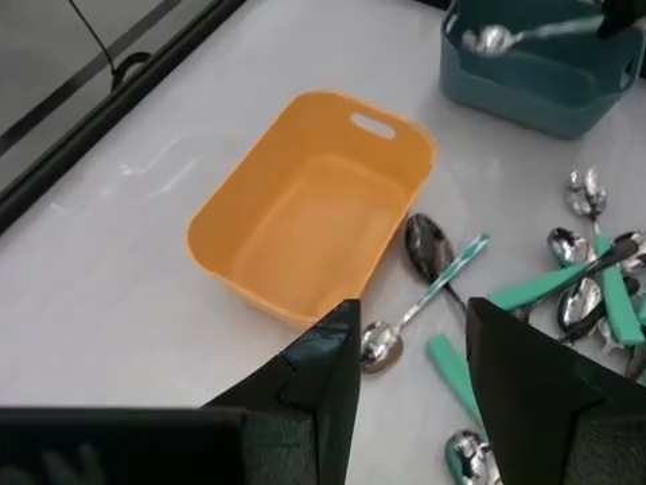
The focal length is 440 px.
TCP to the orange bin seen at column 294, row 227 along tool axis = 31 centimetres
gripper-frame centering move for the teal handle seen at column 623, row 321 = Right by 20 centimetres, down by 13 centimetres
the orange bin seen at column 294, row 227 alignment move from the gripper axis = Left by 8 centimetres, down by 7 centimetres
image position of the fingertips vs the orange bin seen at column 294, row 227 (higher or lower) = Lower
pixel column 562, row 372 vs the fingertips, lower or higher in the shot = Lower
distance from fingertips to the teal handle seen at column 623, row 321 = 33 centimetres
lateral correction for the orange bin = Left by 8 centimetres
